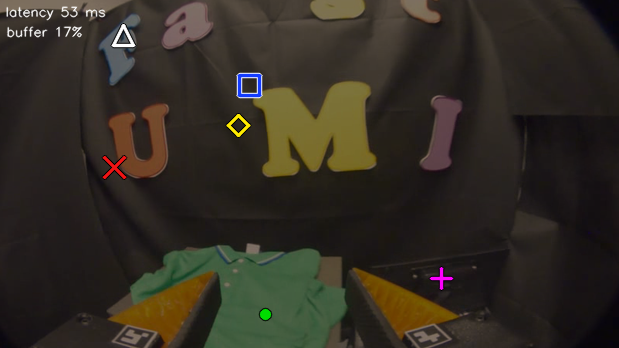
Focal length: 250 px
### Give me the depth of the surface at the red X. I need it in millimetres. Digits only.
780

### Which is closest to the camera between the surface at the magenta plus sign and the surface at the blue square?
surface at the magenta plus sign

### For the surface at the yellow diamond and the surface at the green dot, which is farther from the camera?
surface at the yellow diamond

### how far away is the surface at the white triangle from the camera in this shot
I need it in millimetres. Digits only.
655

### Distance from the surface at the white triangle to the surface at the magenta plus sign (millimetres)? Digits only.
1446

